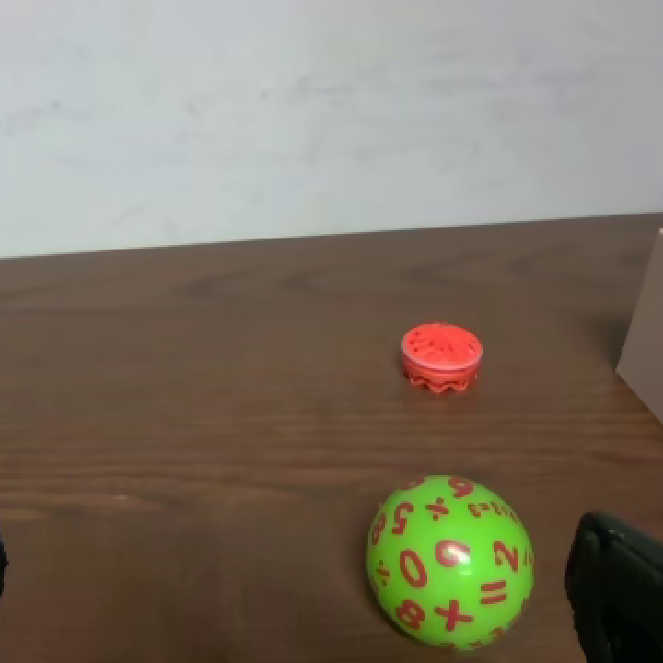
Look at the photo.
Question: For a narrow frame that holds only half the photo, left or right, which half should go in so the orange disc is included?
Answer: Right

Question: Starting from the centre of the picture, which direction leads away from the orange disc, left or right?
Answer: Left

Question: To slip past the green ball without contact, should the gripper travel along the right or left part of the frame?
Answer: Left

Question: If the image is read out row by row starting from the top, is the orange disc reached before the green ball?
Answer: Yes

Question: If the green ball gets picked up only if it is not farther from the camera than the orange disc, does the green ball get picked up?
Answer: Yes

